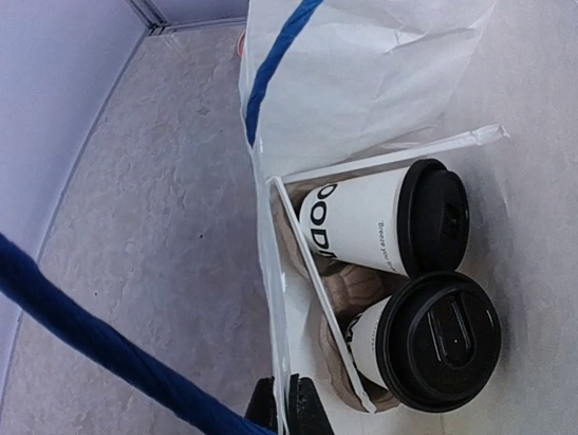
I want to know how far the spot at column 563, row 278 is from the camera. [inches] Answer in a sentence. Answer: Its depth is about 6.5 inches.
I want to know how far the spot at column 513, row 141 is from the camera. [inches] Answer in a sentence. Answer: Its depth is about 7.9 inches.
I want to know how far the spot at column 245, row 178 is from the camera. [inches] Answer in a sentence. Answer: Its depth is about 17.7 inches.
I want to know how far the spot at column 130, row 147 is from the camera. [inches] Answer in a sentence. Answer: Its depth is about 21.3 inches.
